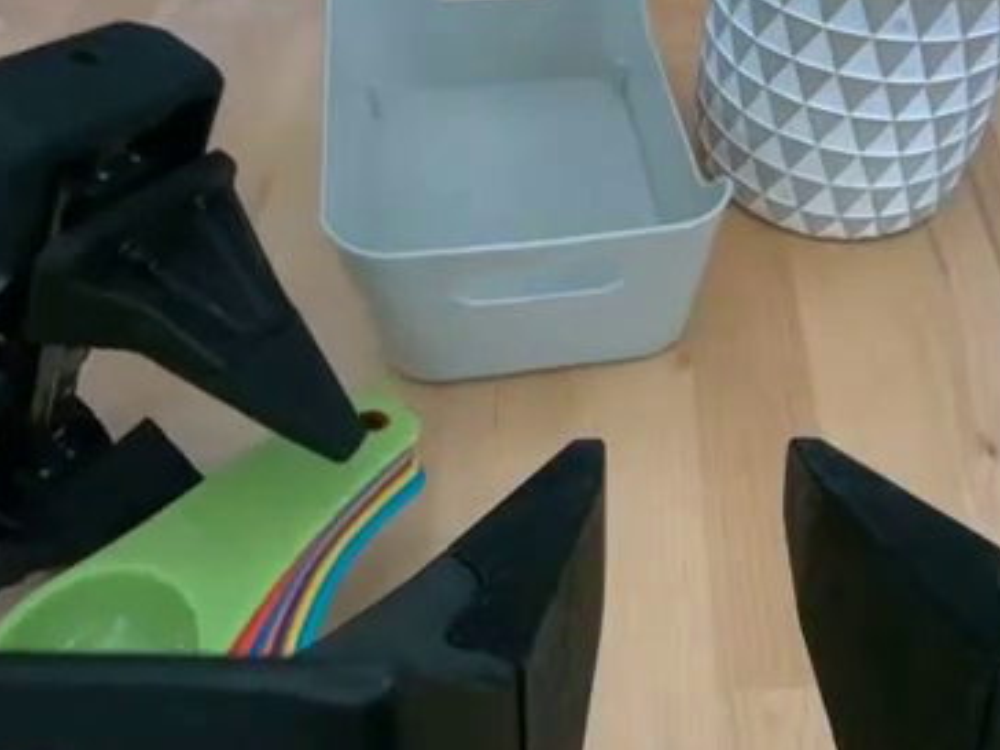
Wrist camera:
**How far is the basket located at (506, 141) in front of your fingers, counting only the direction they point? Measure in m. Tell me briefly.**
Something like 0.338 m.

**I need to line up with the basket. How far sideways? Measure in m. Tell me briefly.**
Close to 0.061 m to the left.

